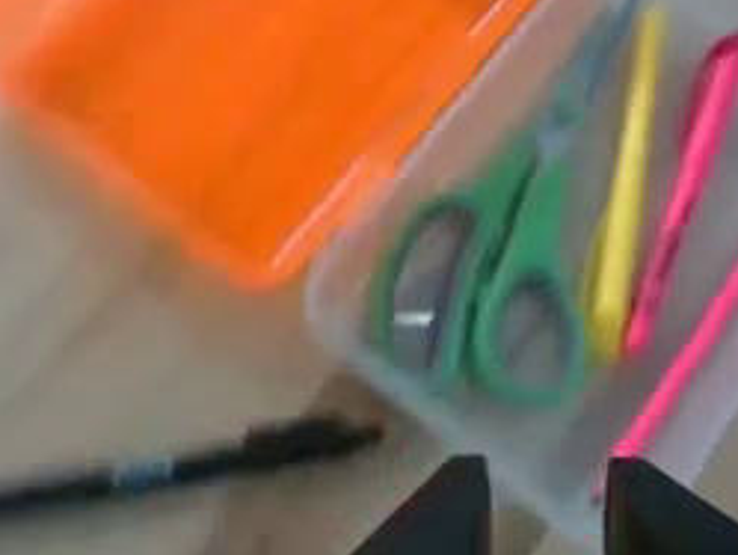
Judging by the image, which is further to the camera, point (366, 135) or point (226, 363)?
point (366, 135)

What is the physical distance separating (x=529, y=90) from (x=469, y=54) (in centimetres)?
2.6

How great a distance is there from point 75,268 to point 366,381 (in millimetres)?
99

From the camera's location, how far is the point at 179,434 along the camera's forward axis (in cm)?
30.6

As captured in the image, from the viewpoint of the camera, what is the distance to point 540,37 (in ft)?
1.098

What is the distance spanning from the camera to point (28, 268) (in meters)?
0.315

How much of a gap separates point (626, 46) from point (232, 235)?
163mm

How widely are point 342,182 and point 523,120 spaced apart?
0.068 metres

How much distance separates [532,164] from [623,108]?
0.157 feet

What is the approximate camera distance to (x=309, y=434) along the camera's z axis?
12.07 inches

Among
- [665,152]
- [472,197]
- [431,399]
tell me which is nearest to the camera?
[431,399]

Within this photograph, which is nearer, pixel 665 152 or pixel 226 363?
pixel 226 363

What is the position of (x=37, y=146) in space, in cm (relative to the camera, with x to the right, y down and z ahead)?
(-10.6, -4.2, 32.6)

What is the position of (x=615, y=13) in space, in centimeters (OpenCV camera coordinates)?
(9.3, -9.9, 36.1)

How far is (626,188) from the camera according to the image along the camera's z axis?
33.5 centimetres

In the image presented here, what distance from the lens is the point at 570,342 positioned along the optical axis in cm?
31.7

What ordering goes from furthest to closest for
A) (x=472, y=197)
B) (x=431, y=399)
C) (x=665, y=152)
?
(x=665, y=152) > (x=472, y=197) > (x=431, y=399)

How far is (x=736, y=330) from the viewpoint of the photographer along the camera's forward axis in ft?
1.101

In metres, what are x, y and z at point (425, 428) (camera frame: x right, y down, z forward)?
(0.019, 0.050, 0.316)

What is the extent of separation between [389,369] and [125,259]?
94mm

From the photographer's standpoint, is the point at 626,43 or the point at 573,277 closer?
the point at 573,277

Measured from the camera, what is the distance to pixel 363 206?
29.7 centimetres

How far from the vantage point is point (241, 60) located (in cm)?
34.1
